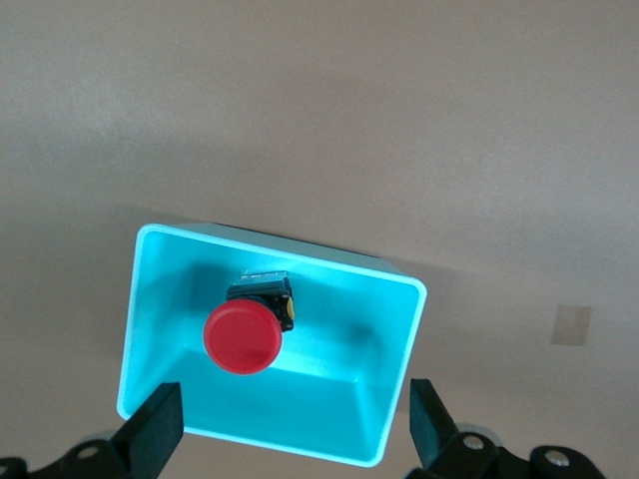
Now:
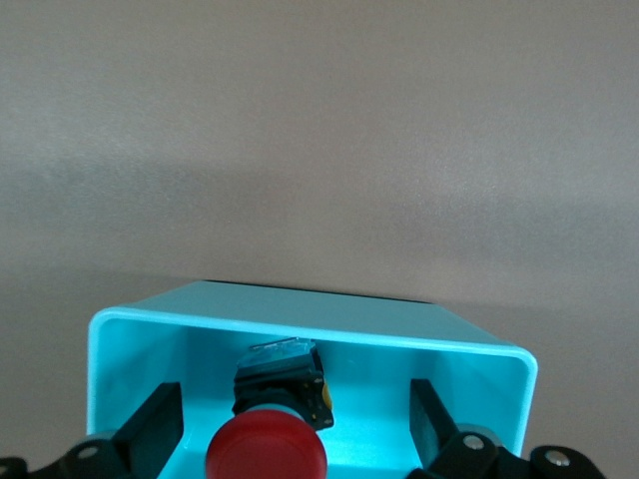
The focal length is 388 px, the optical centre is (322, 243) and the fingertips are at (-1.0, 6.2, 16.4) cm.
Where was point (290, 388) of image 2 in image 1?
[265, 298]
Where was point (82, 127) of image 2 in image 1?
[132, 99]
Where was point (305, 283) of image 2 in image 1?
[286, 233]
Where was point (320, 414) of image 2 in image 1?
[284, 320]
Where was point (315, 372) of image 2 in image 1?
[283, 291]
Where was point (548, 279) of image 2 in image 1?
[468, 250]
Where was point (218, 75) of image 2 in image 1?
[236, 70]
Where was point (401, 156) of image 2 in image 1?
[367, 145]
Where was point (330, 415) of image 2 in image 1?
[291, 322]
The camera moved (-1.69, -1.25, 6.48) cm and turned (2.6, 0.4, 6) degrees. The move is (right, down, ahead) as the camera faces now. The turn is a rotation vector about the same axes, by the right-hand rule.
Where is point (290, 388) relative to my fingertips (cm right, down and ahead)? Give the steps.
Same point in image 1: (265, 298)
Lens distortion: small
With the camera's turn undone = (265, 298) rotated by (-2.6, -0.4, -6) degrees = (269, 322)
Shift in y = 322 - 388 = -66 px
Pixels from centre = 322 - 243 = 79 px
Depth = (focal length · move down - pixels from centre · move ahead) / shift = (388 · (-1.25) - 79 · 6.48) / (-66) = (-485 - 511.92) / (-66) = -996.92 / (-66) = 15.1 cm
Right of the camera = (x - centre x) · depth / focal length = (290 - 322) · 15.1 / 388 = -1.2 cm
Down from the camera = (y - centre y) · depth / focal length = (388 - 243) · 15.1 / 388 = 5.6 cm
Offset = (right, down, depth) - fingertips = (-1.2, 5.6, 15.1) - (-1.0, 6.2, 16.4) = (-0.2, -0.6, -1.3) cm
Would closing now pinch that exact spot? yes
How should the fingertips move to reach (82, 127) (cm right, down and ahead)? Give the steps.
Same point in image 1: (132, 99)
Lens distortion: small
With the camera's turn undone = (132, 99) rotated by (-2.6, -0.4, -6) degrees = (118, 139)
Shift in x = 118 - 82 = 36 px
Pixels from centre = 118 - 322 = -204 px
Depth = (focal length · move right - pixels from centre · move ahead) / shift = (388 · (-1.69) - (-204) · 6.48) / 36 = (-655.72 - (-1321.92)) / 36 = 666.2 / 36 = 18.5 cm
Right of the camera ≈ -11.6 cm
Down from the camera ≈ -5.6 cm
Offset = (right, down, depth) - fingertips = (-11.6, -5.6, 18.5) - (-1.0, 6.2, 16.4) = (-10.6, -11.8, 2.1) cm
Would closing now pinch that exact spot? no
